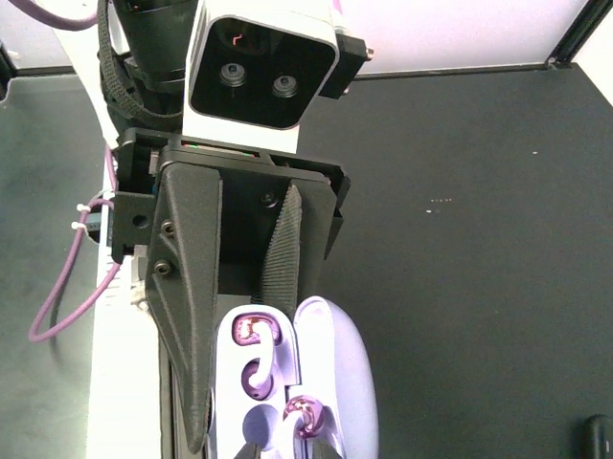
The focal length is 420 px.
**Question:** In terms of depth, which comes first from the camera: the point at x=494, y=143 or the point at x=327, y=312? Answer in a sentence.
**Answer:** Looking at the point at x=494, y=143 and the point at x=327, y=312, the camera sits closer to the point at x=327, y=312.

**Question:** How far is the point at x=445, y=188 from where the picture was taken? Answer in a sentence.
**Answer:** The point at x=445, y=188 sits 24.1 inches from the camera.

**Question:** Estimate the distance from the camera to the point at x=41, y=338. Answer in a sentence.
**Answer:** From where the picture was taken, the point at x=41, y=338 is about 14.8 inches away.

